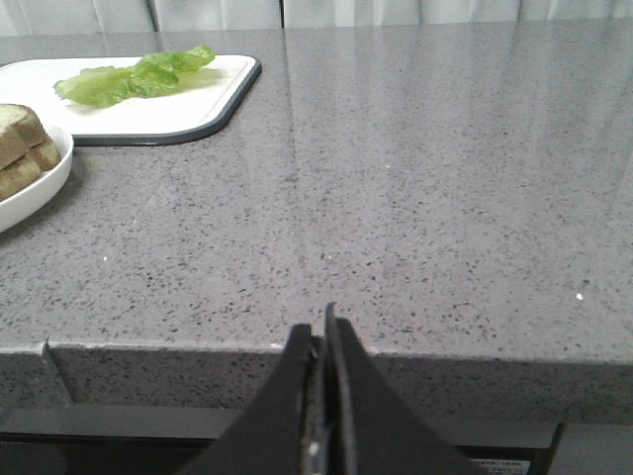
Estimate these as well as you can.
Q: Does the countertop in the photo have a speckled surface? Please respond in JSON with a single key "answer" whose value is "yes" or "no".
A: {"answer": "yes"}
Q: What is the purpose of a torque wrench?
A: A torque wrench is used to tighten a fastener to a specified torque.
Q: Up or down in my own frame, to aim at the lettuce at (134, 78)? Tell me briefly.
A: Go up.
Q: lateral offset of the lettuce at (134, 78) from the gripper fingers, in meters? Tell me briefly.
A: Roughly 0.174 m to the left.
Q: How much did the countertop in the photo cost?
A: The price of the countertop cannot be determined from the photo.
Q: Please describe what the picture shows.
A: The picture shows a grey counter with green leaves on a white board and a brown, bread-like item on a white dish at the left, while a dark gripper extends from the bottom edge.
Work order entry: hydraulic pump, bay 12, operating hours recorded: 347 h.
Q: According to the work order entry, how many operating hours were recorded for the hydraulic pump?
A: 347 h
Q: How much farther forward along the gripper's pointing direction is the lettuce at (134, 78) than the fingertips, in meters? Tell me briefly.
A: The lettuce at (134, 78) is 0.380 m ahead.
